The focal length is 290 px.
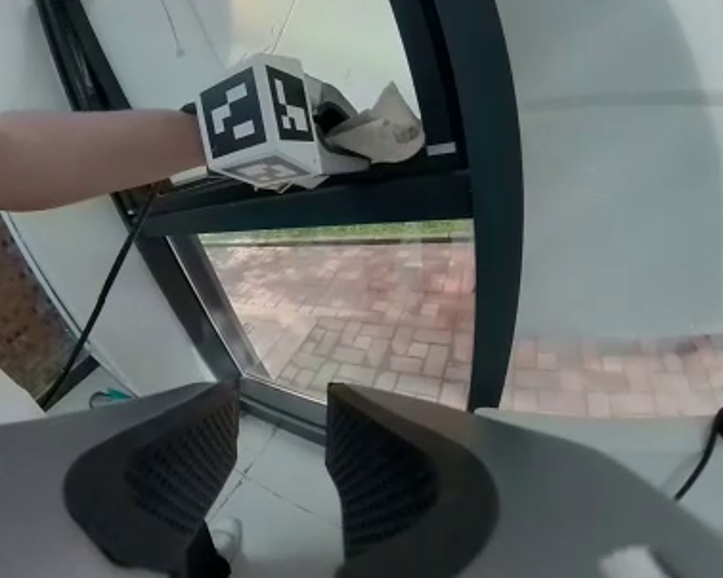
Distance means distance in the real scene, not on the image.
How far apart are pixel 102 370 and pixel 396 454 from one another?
215.3 centimetres

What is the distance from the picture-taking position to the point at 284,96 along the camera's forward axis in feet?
0.505

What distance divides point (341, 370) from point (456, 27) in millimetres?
1290

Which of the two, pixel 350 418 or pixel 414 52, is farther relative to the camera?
pixel 414 52

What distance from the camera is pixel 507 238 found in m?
0.330

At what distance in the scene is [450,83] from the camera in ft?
0.830

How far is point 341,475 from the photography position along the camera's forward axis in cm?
10.0

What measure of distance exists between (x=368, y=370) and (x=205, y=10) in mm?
1344

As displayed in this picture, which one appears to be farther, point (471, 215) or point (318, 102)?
point (471, 215)

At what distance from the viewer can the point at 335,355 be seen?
1398mm

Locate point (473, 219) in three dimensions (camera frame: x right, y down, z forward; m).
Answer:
(0.130, -0.076, 0.330)

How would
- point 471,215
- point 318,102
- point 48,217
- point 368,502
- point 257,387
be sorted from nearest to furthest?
point 368,502 → point 318,102 → point 471,215 → point 48,217 → point 257,387

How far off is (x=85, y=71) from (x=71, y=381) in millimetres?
1857

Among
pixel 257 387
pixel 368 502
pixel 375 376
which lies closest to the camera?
pixel 368 502

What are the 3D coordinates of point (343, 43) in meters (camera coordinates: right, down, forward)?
(-0.008, -0.377, 0.358)

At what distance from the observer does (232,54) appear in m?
0.397

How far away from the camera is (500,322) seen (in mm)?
406

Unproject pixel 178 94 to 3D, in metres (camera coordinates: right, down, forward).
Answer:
(-0.398, -0.442, 0.476)

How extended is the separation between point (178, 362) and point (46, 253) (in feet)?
1.852

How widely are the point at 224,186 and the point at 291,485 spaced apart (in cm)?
93.4

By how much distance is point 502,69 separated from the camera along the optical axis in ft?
0.735

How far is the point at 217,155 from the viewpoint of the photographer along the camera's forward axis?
0.527 feet
